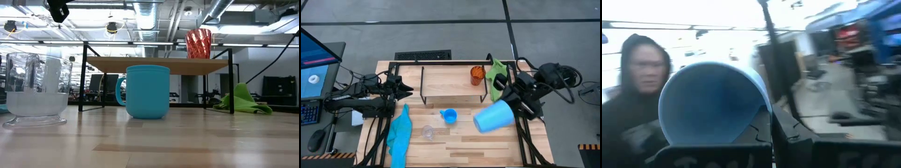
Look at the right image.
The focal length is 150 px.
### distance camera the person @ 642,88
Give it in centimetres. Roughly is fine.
Approximately 57 centimetres.

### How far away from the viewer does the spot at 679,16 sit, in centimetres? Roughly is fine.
Depth: 347 centimetres.

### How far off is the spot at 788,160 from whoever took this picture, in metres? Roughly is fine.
Maybe 0.06 metres.

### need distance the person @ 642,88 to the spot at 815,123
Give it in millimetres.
Just about 2883 millimetres.

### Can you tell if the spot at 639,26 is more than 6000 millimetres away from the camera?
No

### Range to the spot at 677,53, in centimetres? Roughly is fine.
Somewhere near 352 centimetres.

